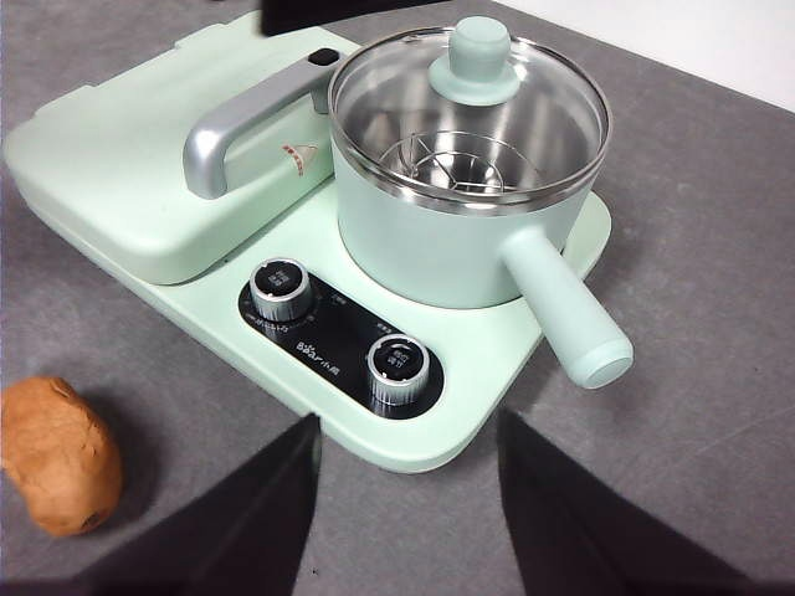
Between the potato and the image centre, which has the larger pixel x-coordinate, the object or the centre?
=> The centre.
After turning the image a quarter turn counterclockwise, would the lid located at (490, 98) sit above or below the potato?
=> Above.
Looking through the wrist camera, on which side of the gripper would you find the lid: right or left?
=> Right.
